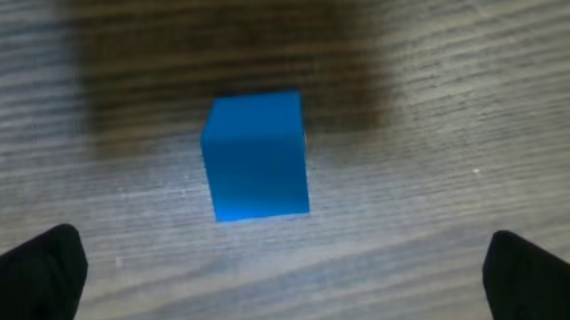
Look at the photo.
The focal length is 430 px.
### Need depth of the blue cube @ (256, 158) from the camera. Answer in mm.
around 108 millimetres

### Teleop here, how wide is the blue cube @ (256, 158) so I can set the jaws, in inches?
around 1.0 inches

